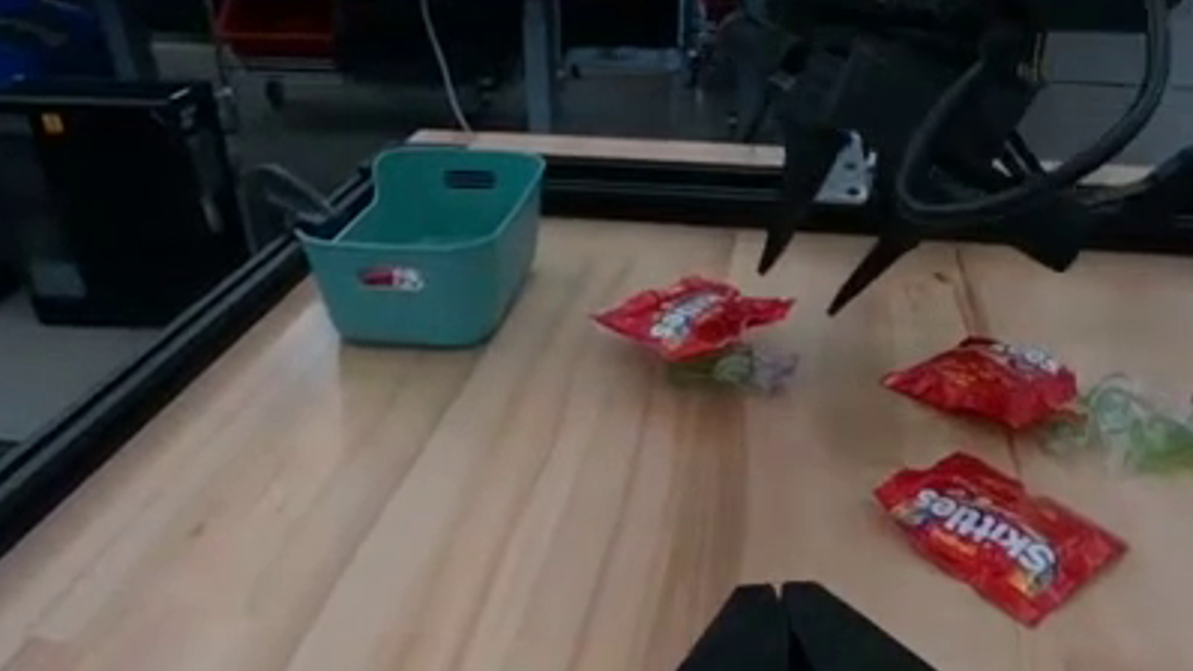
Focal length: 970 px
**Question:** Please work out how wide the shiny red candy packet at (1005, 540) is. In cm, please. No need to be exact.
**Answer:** ~8 cm

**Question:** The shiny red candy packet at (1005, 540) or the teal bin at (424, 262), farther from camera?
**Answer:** the teal bin

